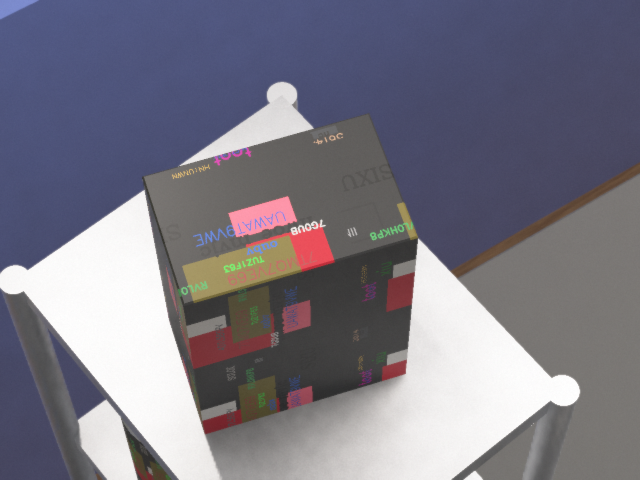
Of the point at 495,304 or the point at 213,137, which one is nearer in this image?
the point at 495,304

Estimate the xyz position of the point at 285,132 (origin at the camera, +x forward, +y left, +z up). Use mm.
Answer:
(981, 19, 58)

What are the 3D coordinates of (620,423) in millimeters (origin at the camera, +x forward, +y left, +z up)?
(1366, -226, -138)

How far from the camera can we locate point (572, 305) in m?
1.41

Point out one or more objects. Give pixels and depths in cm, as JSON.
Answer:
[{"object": "box", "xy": [285, 270], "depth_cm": 77.5}]

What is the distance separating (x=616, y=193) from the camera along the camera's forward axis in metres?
1.46

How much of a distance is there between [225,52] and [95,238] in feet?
2.06

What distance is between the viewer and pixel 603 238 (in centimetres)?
143.8

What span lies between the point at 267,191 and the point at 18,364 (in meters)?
1.06

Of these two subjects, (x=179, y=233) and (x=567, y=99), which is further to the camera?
(x=567, y=99)

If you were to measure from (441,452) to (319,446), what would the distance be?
2.37 inches

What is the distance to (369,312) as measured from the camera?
32.86 inches

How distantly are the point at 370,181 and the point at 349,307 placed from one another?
6.3 cm

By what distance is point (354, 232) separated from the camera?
2.570 feet

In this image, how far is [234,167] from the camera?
31.44 inches

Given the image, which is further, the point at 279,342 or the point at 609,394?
the point at 609,394

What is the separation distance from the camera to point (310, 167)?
798 mm

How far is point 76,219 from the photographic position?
1640mm
